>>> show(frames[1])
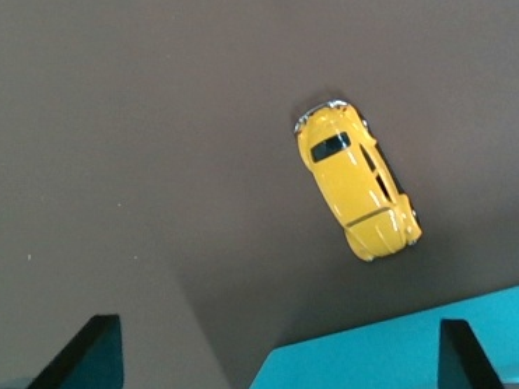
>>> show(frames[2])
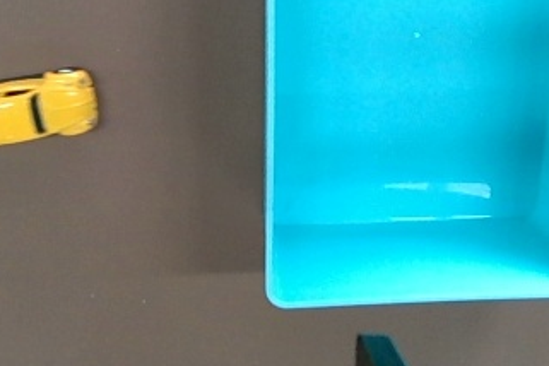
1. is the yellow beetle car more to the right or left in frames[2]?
Left.
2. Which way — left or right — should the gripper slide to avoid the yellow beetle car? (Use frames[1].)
Left.
